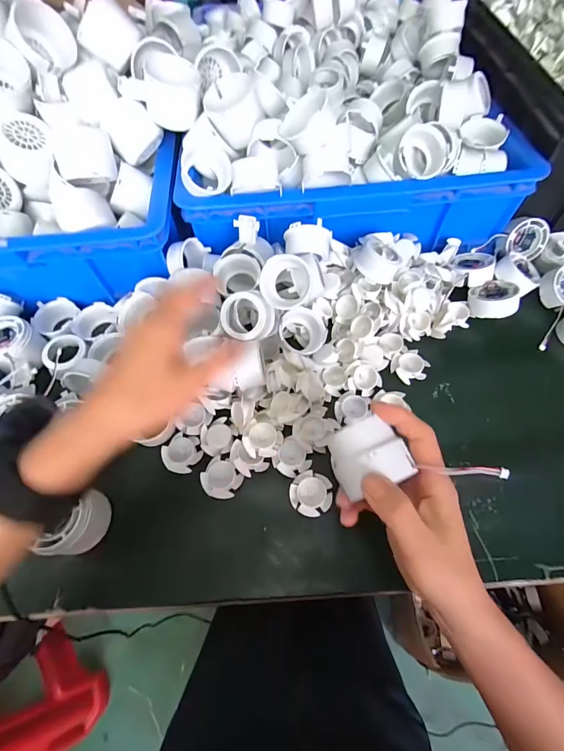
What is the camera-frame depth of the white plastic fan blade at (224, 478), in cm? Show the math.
Edge pixels: (233, 464), (208, 495)
Physical size across the view ≈ 4.0 cm
Apparent size = √((233 − 208)² + (495 − 464)²) = 40 px
Focal length ≈ 350 px
Depth = focal length × physical size ÷ apparent size = 350 × 4.0 ÷ 40 = 35.0 cm
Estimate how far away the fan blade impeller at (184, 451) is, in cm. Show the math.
Edge pixels: (160, 453), (202, 453)
Physical size across the view ≈ 4.4 cm
Apparent size = 202 − 160 = 42 px
Depth = focal length × physical size ÷ apparent size = 350 × 4.4 ÷ 42 = 36.7 cm
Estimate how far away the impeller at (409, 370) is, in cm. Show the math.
Edge pixels: (390, 365), (429, 365)
Physical size across the view ≈ 4.6 cm
Apparent size = 429 − 390 = 39 px
Depth = focal length × physical size ÷ apparent size = 350 × 4.6 ÷ 39 = 41.3 cm
